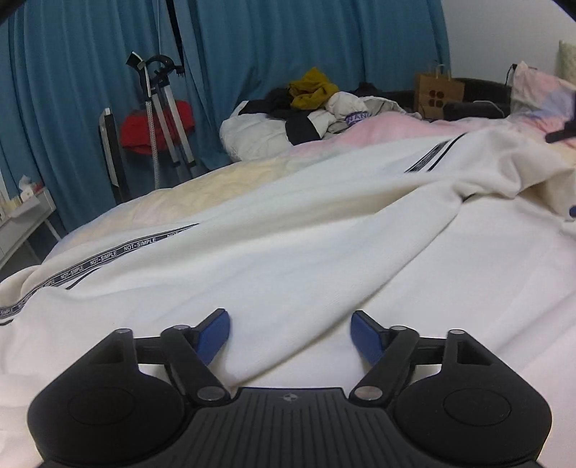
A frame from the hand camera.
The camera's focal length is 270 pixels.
Input: Estimate the camera's range to the brown paper bag.
Output: 1.24m
Input: How far is the point at (x=283, y=67) located from the point at (x=420, y=40)?
Output: 1.01m
Input: Estimate how far the point at (x=131, y=116) lies from the tripod at pixel (x=162, y=112) in the physical scene.
Output: 0.21m
